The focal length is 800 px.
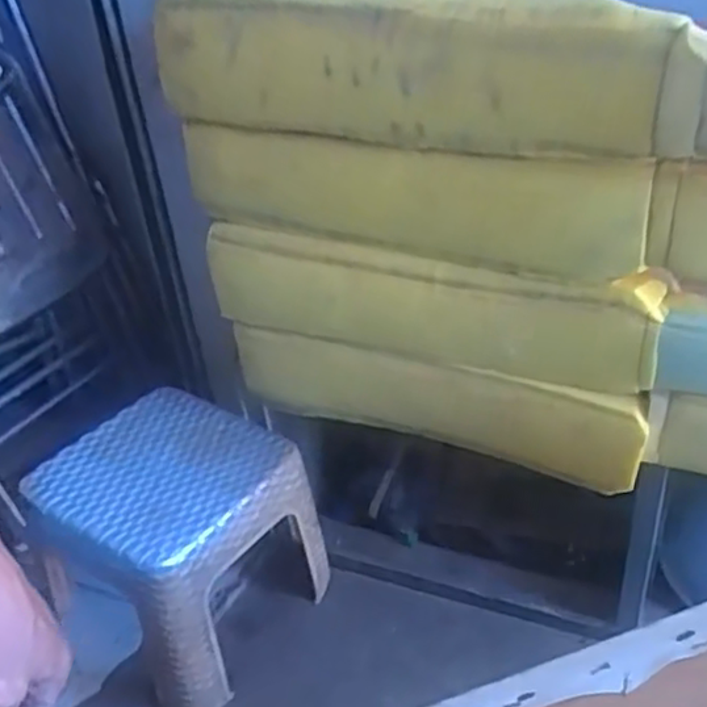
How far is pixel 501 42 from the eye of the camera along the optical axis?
2.284 feet

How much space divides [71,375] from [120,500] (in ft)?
1.522

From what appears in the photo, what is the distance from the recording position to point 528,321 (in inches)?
32.65

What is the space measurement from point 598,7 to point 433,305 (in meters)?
0.329

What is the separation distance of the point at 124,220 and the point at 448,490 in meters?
0.665

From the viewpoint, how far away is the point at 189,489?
1.070m

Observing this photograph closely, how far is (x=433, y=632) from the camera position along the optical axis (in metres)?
1.181

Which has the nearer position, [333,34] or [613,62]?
[613,62]

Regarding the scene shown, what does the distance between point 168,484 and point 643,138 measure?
0.727m

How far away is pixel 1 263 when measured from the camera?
1214 millimetres

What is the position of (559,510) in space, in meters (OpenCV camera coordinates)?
(0.306, 0.234, 1.151)

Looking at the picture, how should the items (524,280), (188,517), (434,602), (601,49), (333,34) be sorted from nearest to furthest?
(601,49), (333,34), (524,280), (188,517), (434,602)

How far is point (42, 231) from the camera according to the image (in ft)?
4.168

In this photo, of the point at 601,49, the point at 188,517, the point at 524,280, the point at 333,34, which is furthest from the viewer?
the point at 188,517

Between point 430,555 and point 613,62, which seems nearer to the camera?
point 613,62

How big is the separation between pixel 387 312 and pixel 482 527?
0.467 m

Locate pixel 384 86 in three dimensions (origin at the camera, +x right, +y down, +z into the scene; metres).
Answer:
(0.030, -0.242, 0.753)

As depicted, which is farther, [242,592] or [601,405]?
[242,592]

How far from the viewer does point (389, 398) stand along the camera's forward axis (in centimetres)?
97.6

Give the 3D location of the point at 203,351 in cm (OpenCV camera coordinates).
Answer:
(-24.5, -0.1, 136.3)

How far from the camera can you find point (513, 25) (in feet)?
2.259

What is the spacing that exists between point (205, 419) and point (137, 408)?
109 mm

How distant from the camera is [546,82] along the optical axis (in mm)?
695
